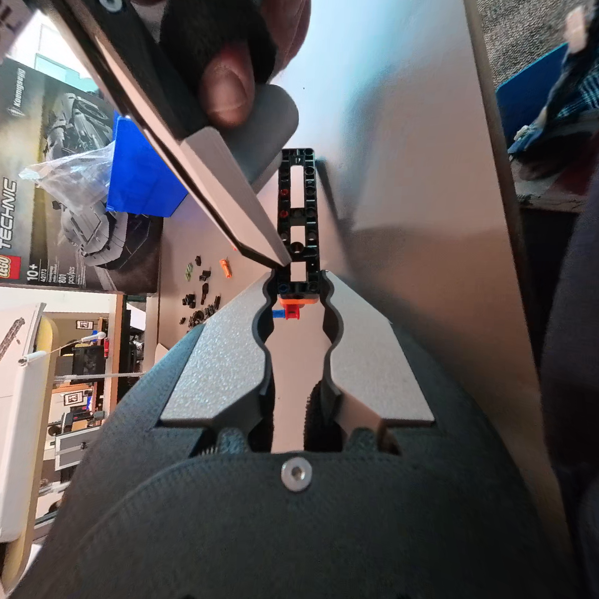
Q1. Between the point at (x=573, y=471) and the point at (x=181, y=398), what's the distance, in mm?
A1. Roughly 114 mm

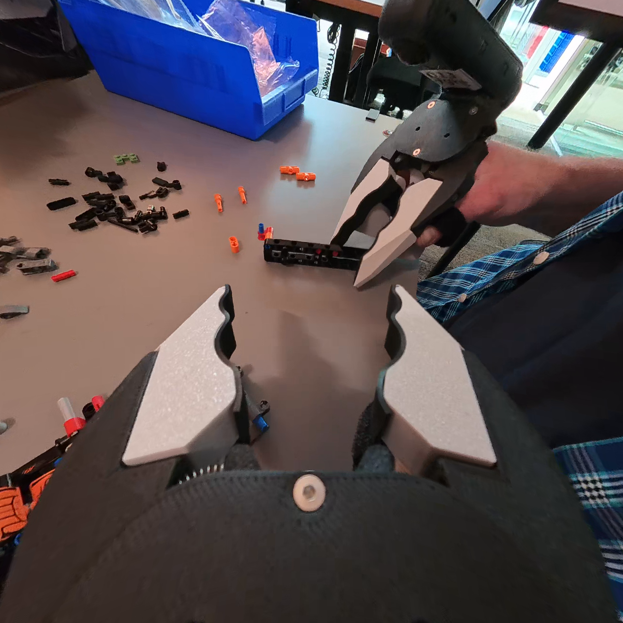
Q2. Between the point at (x=613, y=561) and the point at (x=603, y=403), what's the distance, in mm?
A2. Roughly 64 mm

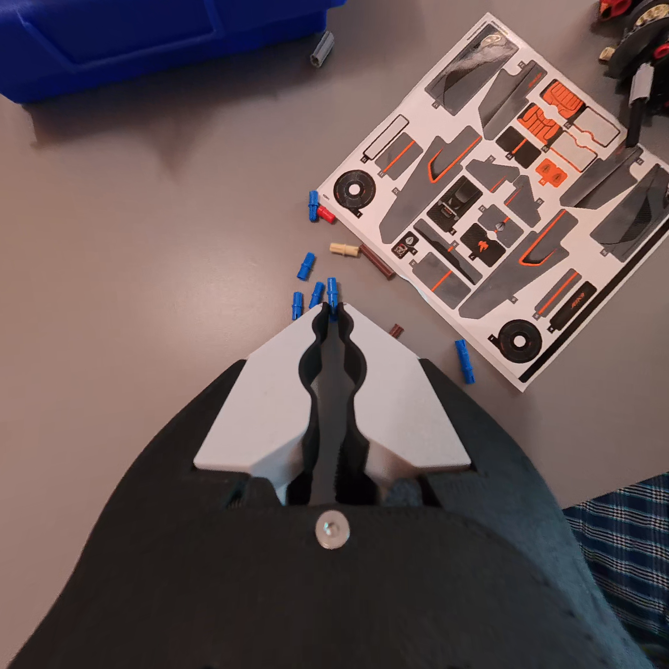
Q3. Between the point at (x=394, y=627) and the point at (x=373, y=62), what's the distance, in mm?
A3. Roughly 237 mm

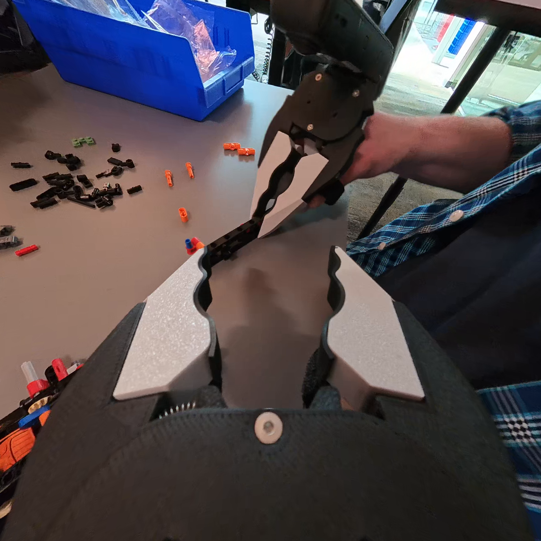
Q4. Between the point at (x=156, y=12) and the point at (x=27, y=250), what's the distance, in mm?
A4. Roughly 481 mm

